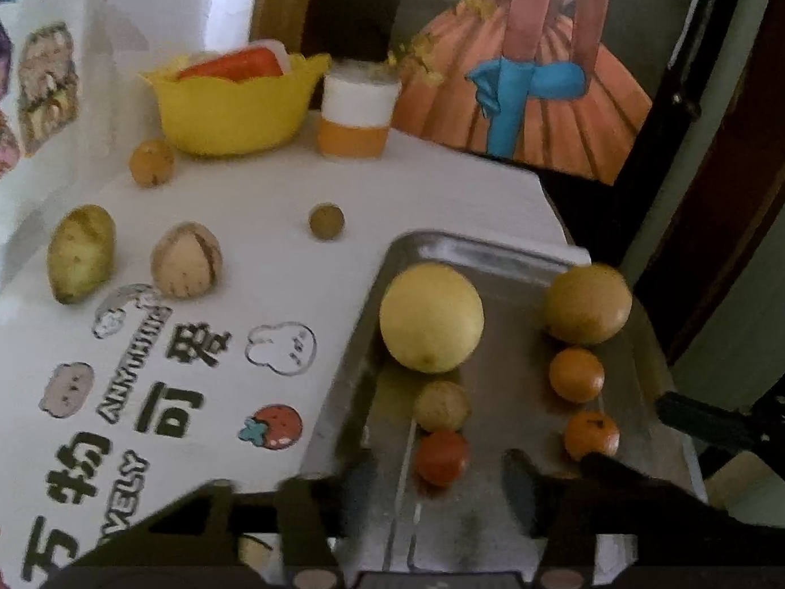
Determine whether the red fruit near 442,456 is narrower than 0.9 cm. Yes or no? no
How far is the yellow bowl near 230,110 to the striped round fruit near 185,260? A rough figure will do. I'd say 21 cm.
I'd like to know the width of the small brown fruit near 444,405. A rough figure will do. Maybe 3 cm.
